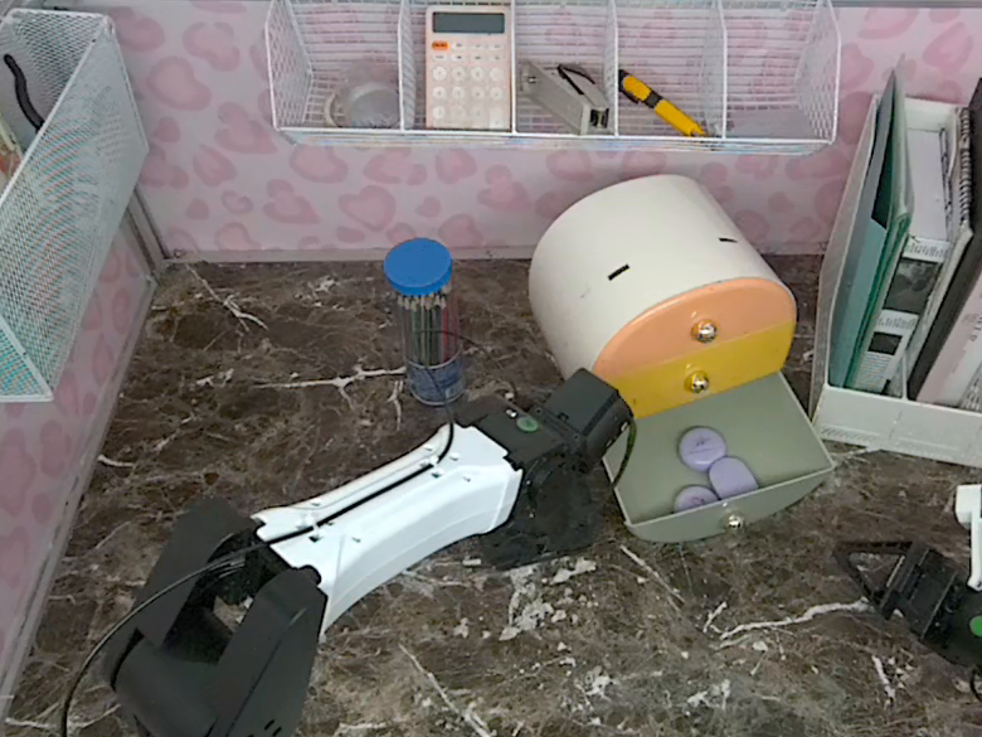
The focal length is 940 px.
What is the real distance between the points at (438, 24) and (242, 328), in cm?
45.6
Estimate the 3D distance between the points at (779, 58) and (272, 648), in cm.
82.5
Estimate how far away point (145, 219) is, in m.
1.215
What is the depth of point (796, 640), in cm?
90.3
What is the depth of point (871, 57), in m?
1.061
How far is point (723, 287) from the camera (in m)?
0.861
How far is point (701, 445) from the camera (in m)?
0.999
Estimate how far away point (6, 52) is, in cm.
89.1
